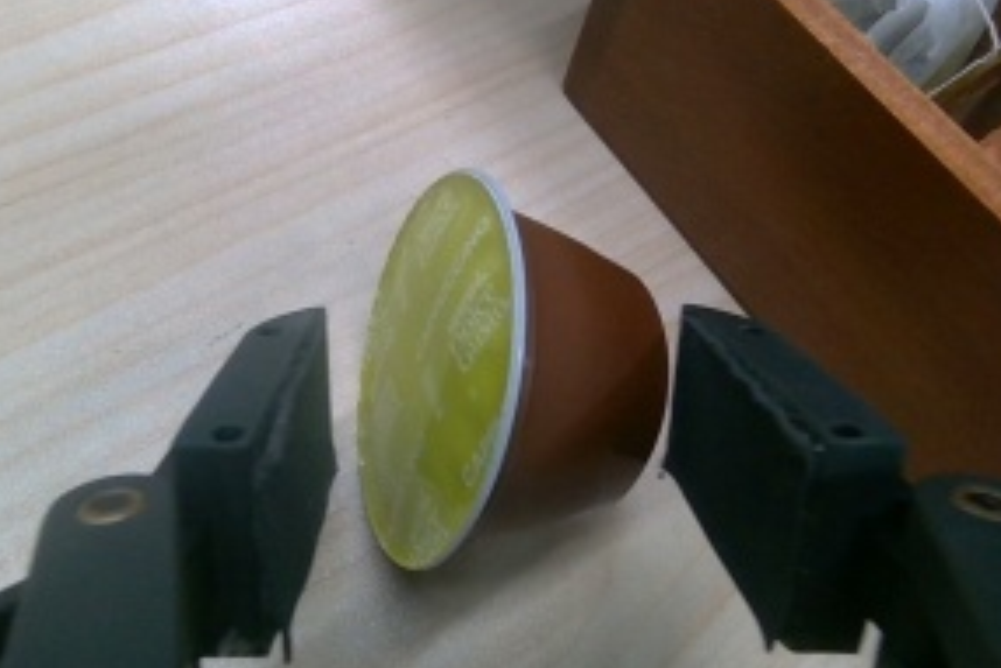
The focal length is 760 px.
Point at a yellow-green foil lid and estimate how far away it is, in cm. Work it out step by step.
Pixel: (449, 323)
Opposite edges: (414, 569), (470, 174)
Size in pixels = √((470 − 414)² + (569 − 174)²) = 399 px
Physical size ≈ 4.4 cm
Depth = focal length × physical size ÷ size in pixels = 760 × 4.4 ÷ 399 = 8.4 cm
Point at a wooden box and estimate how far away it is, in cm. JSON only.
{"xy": [855, 211], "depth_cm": 11.0}
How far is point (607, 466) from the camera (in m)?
0.081
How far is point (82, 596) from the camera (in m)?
0.056
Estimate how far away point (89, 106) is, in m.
0.147
